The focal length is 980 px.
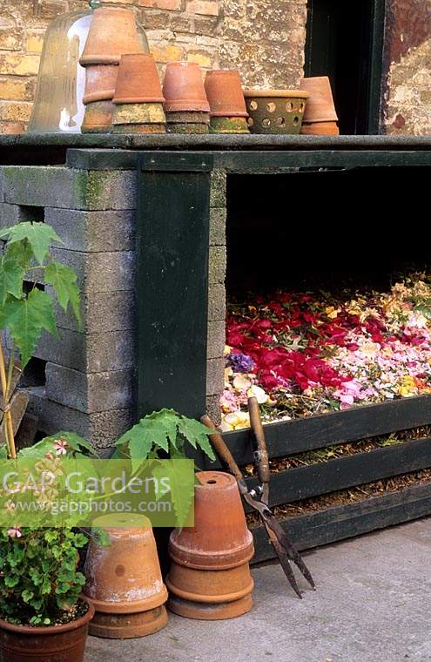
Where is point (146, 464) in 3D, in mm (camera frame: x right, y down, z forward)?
(-270, 524, 3825)

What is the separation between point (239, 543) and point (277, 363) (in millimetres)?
1184

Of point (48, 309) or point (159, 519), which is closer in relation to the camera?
point (48, 309)

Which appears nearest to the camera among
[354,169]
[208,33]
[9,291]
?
[9,291]

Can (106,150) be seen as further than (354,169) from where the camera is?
No

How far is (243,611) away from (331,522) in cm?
84

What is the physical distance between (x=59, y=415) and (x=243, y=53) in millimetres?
3479

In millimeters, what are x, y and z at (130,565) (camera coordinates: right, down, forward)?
(-316, 870, 3619)

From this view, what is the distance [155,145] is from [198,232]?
15.6 inches

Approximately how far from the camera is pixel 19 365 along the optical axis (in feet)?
13.0

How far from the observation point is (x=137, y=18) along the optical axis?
602cm

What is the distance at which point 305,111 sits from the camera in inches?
190

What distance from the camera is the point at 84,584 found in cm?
358

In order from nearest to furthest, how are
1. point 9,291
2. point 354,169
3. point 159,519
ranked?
point 9,291 → point 159,519 → point 354,169

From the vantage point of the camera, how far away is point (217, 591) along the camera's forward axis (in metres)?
3.78

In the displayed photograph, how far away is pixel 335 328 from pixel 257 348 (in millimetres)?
679

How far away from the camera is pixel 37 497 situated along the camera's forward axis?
10.4 feet

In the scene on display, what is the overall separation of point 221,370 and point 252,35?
328 centimetres

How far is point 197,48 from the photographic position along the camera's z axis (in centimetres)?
635

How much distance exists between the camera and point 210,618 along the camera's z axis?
12.4 feet

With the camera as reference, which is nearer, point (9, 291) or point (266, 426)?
point (9, 291)

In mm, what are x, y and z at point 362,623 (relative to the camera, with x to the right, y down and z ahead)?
(564, 1121, 3749)

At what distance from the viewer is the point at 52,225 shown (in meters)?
3.95
